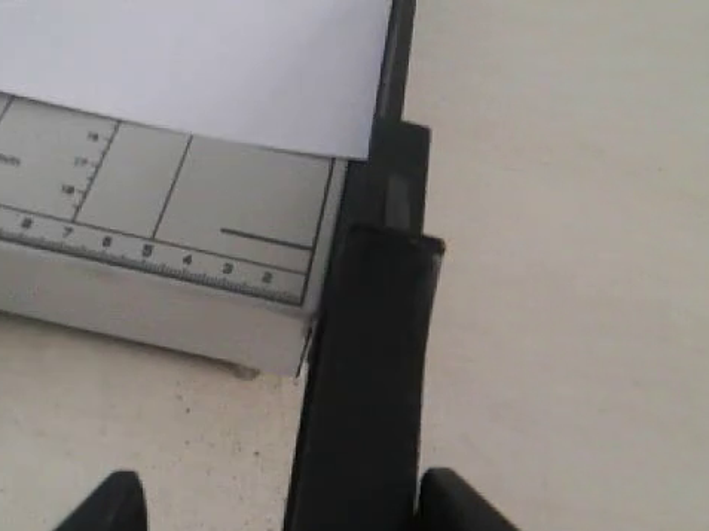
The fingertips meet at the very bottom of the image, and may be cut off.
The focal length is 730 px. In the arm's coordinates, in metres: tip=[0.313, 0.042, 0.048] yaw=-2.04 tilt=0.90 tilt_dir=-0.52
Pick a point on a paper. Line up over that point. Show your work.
Paper: pixel (266, 73)
Going straight down, the gripper lands at: (283, 520)
Gap right in the image ≈ -0.003 m
Gap up in the image ≈ 0.144 m
Image right, in the arm's axes = (cos(yaw), sin(yaw)) = (cos(-2.04), sin(-2.04)) = (-0.452, -0.892)
Image up, in the arm's axes = (-sin(yaw), cos(yaw)) = (0.892, -0.452)
Move = gap right · image right + gap up · image up = -0.003 · (-0.452, -0.892) + 0.144 · (0.892, -0.452) = (0.130, -0.062) m
Goal = tip + move = (0.313, 0.042) + (0.130, -0.062) = (0.443, -0.020) m
Length of the move = √(0.130² + (-0.062)²) = 0.144 m
Already lined up (within 0.02 m)? 0.144 ≥ 0.02, so no
